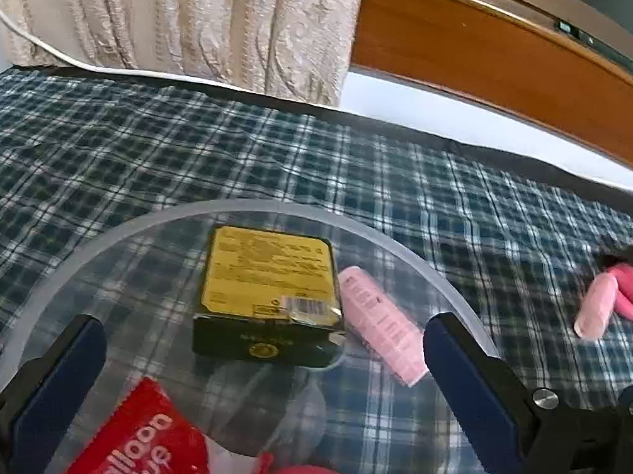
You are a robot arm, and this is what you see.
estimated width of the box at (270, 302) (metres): 0.064
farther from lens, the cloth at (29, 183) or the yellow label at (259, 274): cloth
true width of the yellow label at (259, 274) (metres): 0.061
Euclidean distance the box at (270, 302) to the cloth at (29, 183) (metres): 0.216
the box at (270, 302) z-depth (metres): 0.168
